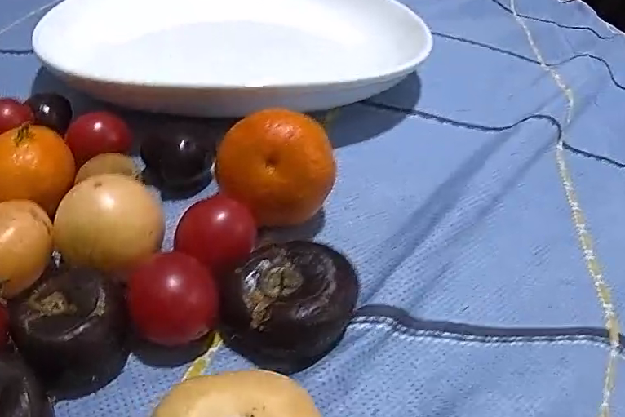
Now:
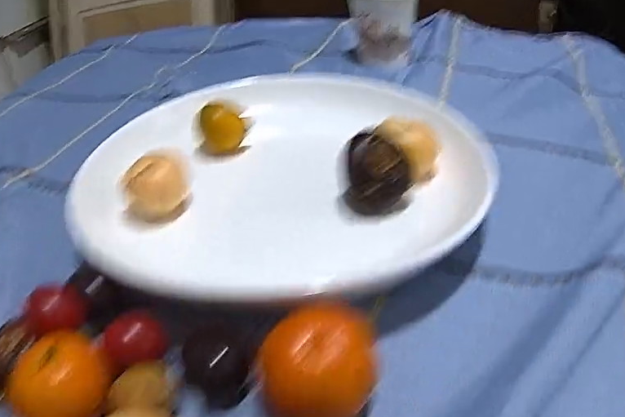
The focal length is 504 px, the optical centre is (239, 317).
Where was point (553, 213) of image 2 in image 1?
[483, 85]
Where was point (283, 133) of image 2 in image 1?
[231, 9]
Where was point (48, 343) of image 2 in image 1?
[17, 129]
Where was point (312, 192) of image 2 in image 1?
[261, 48]
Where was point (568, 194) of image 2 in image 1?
[497, 75]
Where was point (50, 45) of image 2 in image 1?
out of view
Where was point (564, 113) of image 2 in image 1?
[493, 24]
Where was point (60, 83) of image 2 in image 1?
out of view
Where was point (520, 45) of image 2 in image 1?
out of view
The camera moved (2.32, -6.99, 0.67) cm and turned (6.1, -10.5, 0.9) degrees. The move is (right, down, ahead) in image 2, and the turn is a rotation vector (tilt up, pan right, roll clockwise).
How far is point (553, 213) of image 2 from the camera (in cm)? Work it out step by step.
In image 1: (483, 85)
Lens distortion: too large to triangulate
Estimated depth ≈ 27.0 cm
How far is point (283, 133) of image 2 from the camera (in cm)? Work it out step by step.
In image 1: (231, 9)
Lens distortion: too large to triangulate
Estimated depth ≈ 36.3 cm
